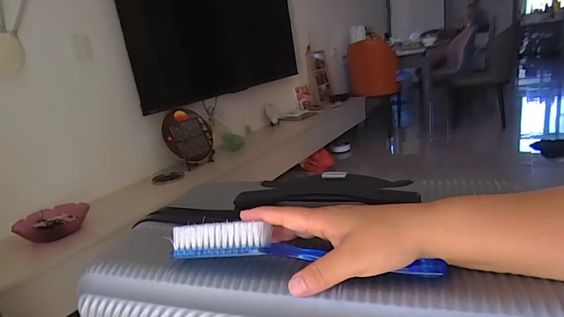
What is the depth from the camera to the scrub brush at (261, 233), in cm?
33.1
